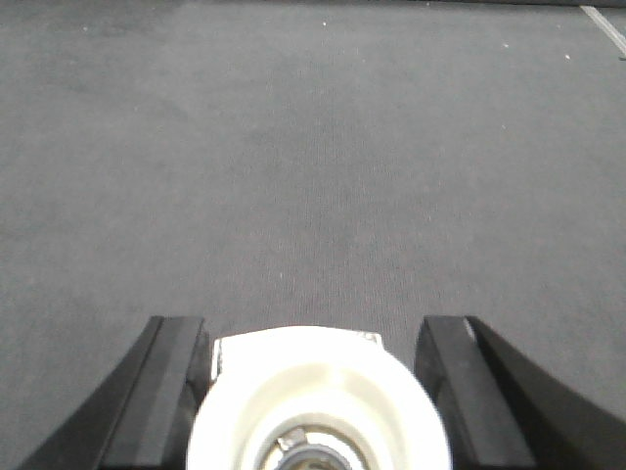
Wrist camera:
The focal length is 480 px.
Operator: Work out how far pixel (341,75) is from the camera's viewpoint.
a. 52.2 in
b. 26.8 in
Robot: b
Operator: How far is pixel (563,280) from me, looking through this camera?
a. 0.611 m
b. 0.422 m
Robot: b
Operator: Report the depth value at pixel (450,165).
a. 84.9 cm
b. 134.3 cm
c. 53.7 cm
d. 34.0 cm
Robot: c
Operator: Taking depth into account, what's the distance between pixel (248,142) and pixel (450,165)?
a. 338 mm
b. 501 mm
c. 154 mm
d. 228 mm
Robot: d
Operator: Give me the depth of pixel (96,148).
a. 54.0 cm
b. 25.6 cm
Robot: a
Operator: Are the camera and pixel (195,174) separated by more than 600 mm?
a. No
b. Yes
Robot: a
